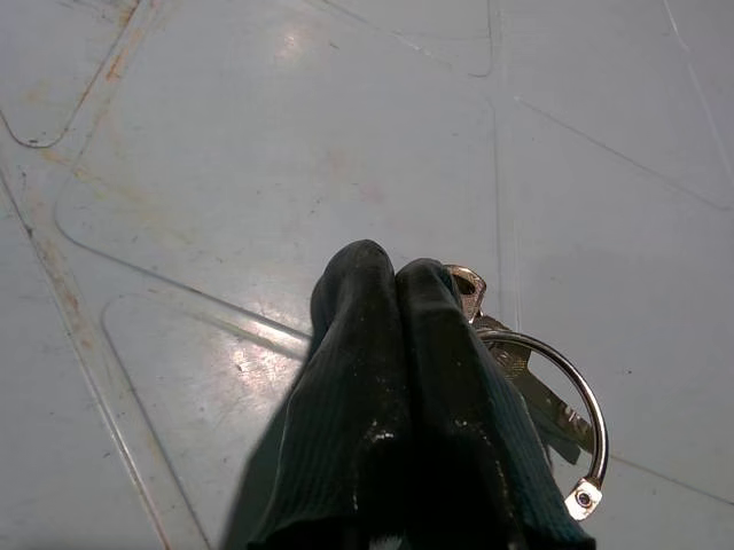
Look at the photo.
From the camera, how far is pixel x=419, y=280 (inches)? Roughly 3.5in.
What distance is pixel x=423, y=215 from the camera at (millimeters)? Roughly 132mm.
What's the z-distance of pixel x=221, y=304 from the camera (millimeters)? Roughly 99mm.
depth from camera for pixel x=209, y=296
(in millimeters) Roughly 98mm.
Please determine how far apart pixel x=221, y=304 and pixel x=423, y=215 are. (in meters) Roughly 0.062m.
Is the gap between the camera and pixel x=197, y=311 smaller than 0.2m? Yes.
